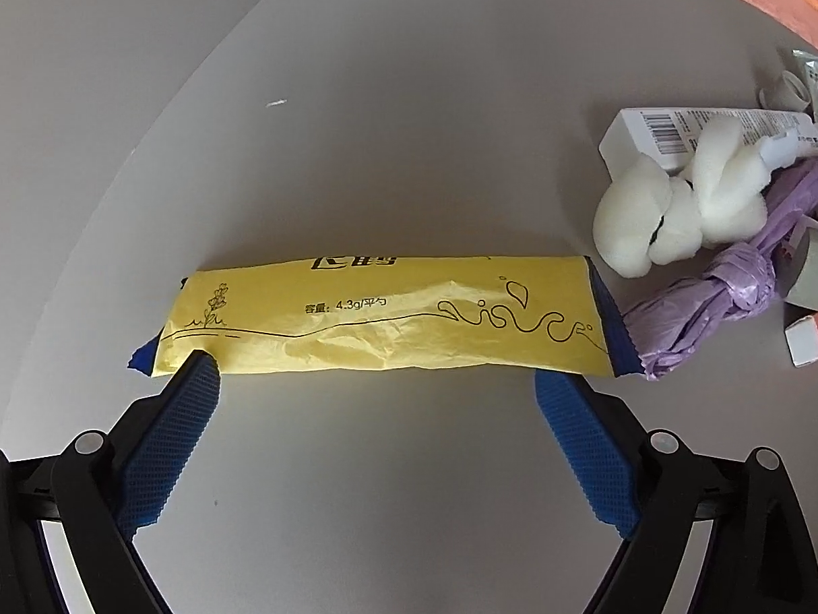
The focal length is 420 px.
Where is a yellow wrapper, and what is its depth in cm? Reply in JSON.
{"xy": [319, 313], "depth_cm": 10.8}
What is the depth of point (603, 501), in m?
0.07
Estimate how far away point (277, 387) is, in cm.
12.9
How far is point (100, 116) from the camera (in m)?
0.15
